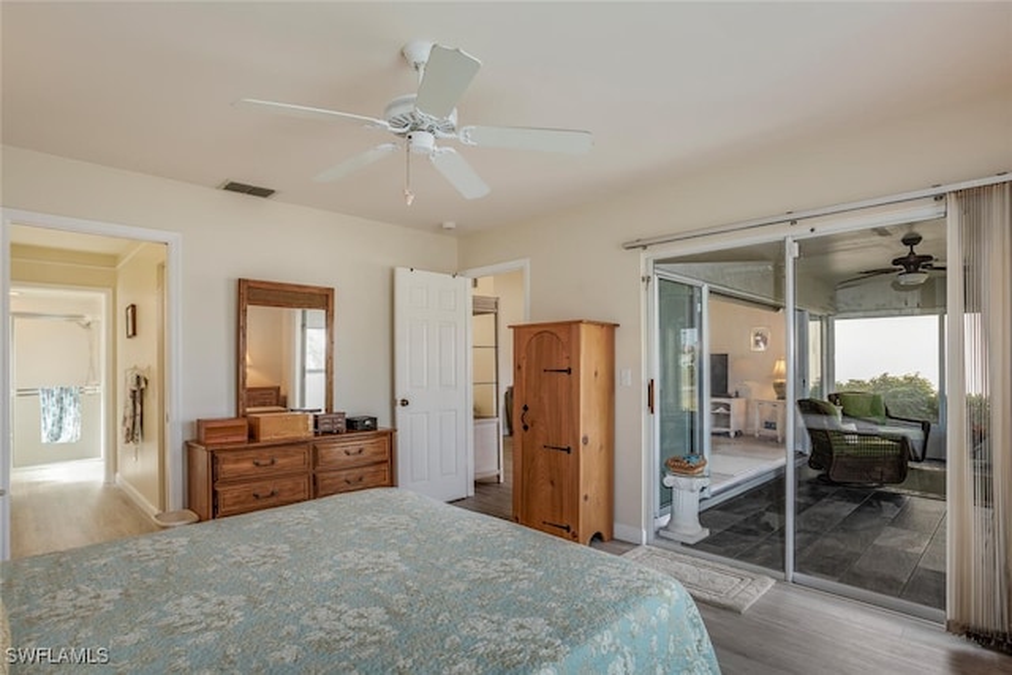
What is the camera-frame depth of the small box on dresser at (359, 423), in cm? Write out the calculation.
Opposite edges: (345, 423), (377, 423)
Physical size across the view ≈ 25.3 cm
Size in the image = 377 - 345 = 32 px
Focal length ≈ 540 px
Depth = focal length * physical size / size in the image = 540 * 25.3 / 32 = 426.9 cm
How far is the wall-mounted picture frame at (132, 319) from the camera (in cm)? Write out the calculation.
Opposite edges: (130, 303), (131, 338)
Physical size across the view ≈ 34.1 cm
Size in the image = sqrt((131 - 130)^2 + (338 - 303)^2) = 35 px
Depth = focal length * physical size / size in the image = 540 * 34.1 / 35 = 526.1 cm
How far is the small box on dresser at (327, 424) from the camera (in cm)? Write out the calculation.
Opposite edges: (313, 424), (346, 422)
Physical size across the view ≈ 24.7 cm
Size in the image = sqrt((346 - 313)^2 + (424 - 422)^2) = 33 px
Depth = focal length * physical size / size in the image = 540 * 24.7 / 33 = 404.2 cm
